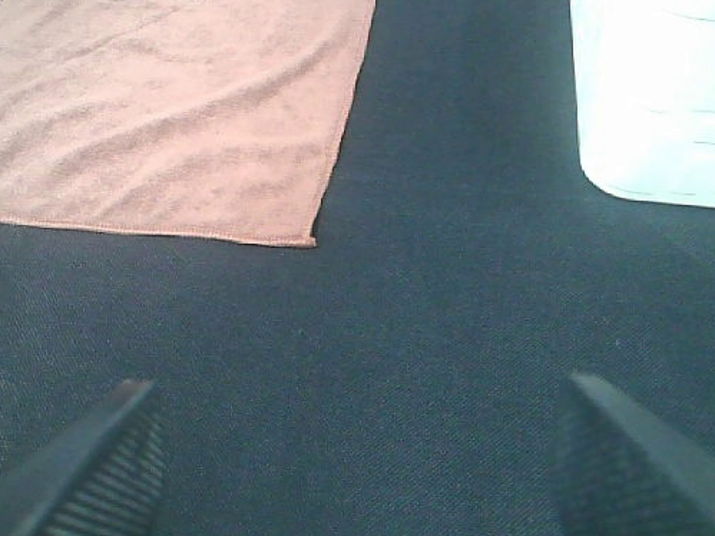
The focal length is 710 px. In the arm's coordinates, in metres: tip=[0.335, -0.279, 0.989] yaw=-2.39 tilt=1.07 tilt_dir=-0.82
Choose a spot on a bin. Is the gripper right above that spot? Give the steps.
Bin: at (682, 69)
Spot straight below the gripper: below the image
Gap right in the image ≈ 0.180 m
Gap up in the image ≈ 0.263 m
Image right, in the arm's axes = (cos(yaw), sin(yaw)) = (cos(-2.39), sin(-2.39)) = (-0.731, -0.683)
Image up, in the arm's axes = (-sin(yaw), cos(yaw)) = (0.683, -0.731)
Move = gap right × image right + gap up × image up = 0.180 × (-0.731, -0.683) + 0.263 × (0.683, -0.731) = (0.048, -0.315) m
New position = tip + move = (0.335, -0.279) + (0.048, -0.315) = (0.383, -0.594) m
Distance to move = √(0.048² + (-0.315)²) = 0.319 m
Lined up (within 0.02 m)? 0.319 ≥ 0.02, so no
